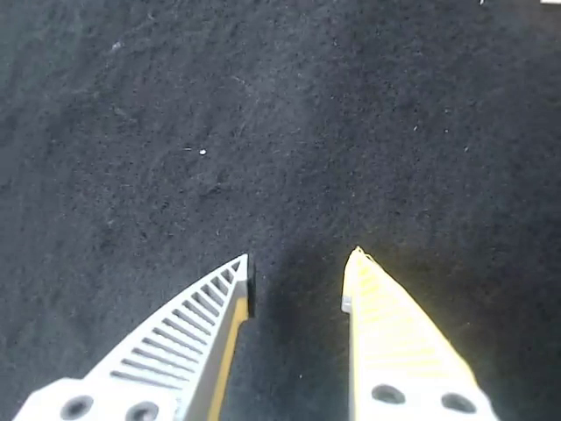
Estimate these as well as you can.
Of point (x=17, y=207) and point (x=279, y=364), the one nearer the lens is point (x=279, y=364).
Measured point to point, point (x=17, y=207) and point (x=370, y=331) are 15.6 cm apart.
Judging by eye, point (x=209, y=379) is 8.8 cm from the camera.
Along the camera's viewing axis, point (x=370, y=331) is 9.3 cm out.
The camera depth at point (x=486, y=344) is 12.8 cm.
The distance from point (x=279, y=364) to point (x=486, y=344) is 6.8 cm.
Seen from the camera, point (x=202, y=273) lies at a depth of 15.0 cm.
The camera is separated from point (x=373, y=119) by 14.3 cm.
